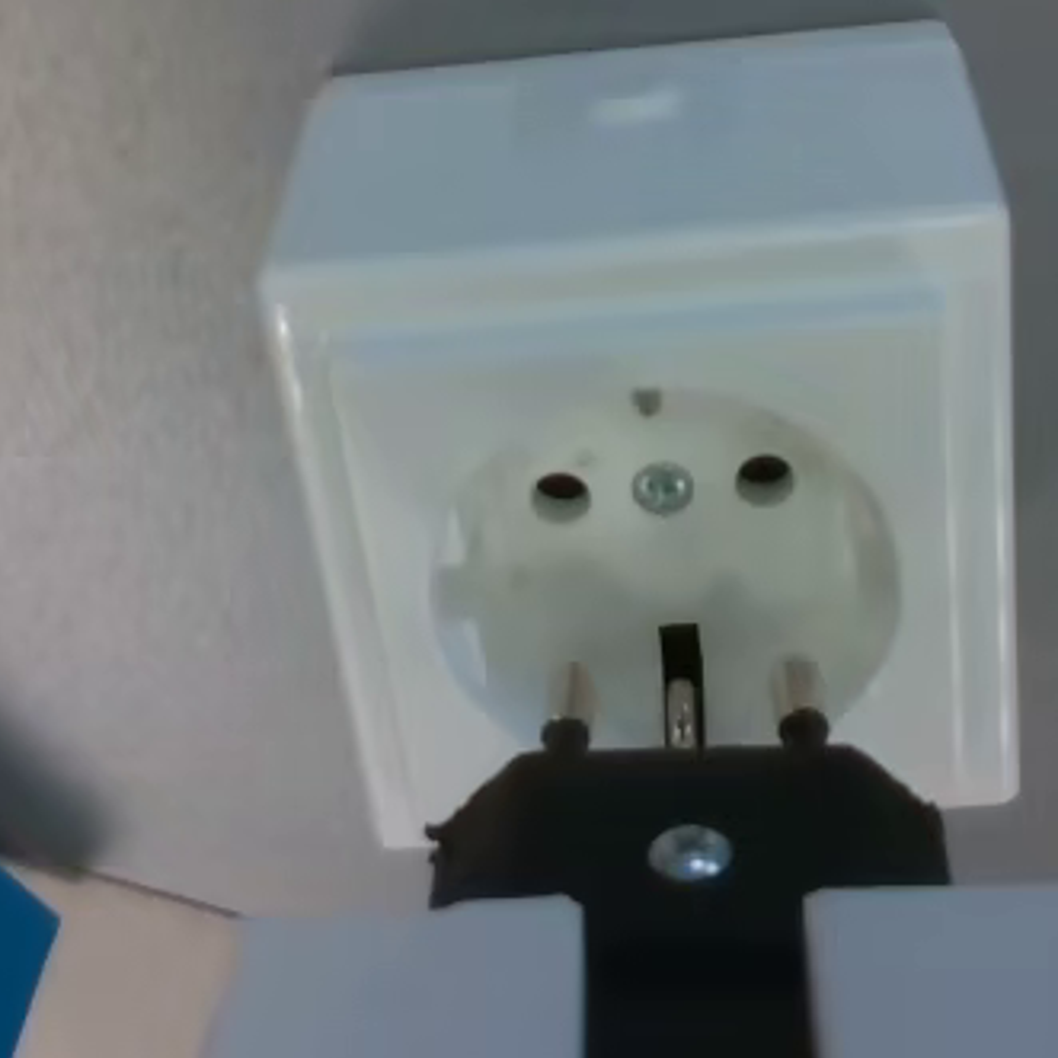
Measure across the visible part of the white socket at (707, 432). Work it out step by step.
Physical size ≈ 5.9 cm
Edges: (302, 463), (1009, 409)
Apparent size = √((1009 − 302)² + (463 − 409)²) = 709 px
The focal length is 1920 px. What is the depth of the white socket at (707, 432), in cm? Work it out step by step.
Distance = focal length × physical size ÷ apparent size = 1920 × 5.9 ÷ 709 = 16.0 cm
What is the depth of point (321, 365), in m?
0.156
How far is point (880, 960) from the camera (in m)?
0.103
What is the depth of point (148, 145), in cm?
19.8
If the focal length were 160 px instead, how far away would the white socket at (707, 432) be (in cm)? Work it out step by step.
Distance = focal length × physical size ÷ apparent size = 160 × 5.9 ÷ 709 = 1.3 cm
